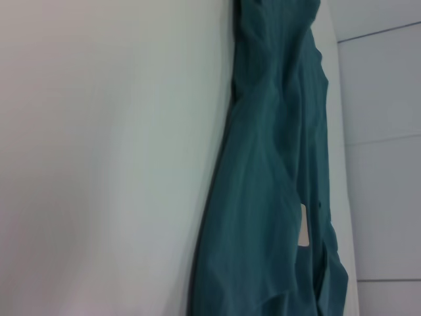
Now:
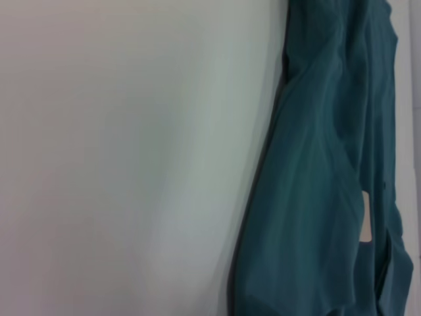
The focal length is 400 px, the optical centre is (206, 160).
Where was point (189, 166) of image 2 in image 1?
[162, 154]
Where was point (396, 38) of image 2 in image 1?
[327, 82]
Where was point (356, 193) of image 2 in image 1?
[294, 200]
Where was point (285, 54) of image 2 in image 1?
[233, 81]
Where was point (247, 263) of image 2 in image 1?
[206, 239]
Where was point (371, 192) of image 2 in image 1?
[308, 206]
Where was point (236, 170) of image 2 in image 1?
[197, 165]
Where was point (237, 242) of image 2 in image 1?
[199, 222]
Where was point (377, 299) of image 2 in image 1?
[316, 299]
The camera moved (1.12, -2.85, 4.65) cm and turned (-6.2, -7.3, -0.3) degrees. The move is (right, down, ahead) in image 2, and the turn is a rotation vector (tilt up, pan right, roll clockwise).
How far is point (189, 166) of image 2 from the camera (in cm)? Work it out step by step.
Same point in image 1: (162, 154)
Lens distortion: small
With the camera's turn undone = (162, 154) rotated by (6.2, 7.3, 0.3) degrees = (213, 110)
Disparity in y = 110 − 166 = -56 px
Pixels from centre = 110 − 160 = -50 px
Depth = (focal length × move down − pixels from centre × move ahead) ÷ disparity = (400 × (-2.85) − (-50) × 4.65) ÷ (-56) = (-1140 − (-232.5)) ÷ (-56) = -907.5 ÷ (-56) = 16.2 cm
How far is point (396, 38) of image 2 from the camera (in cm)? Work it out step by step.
Same point in image 1: (327, 82)
Lens distortion: small
With the camera's turn undone = (327, 82) rotated by (6.2, 7.3, 0.3) degrees = (390, 32)
Disparity in x = 390 − 396 = -6 px, too small to triangulate
Depth ≈ 75.7 cm
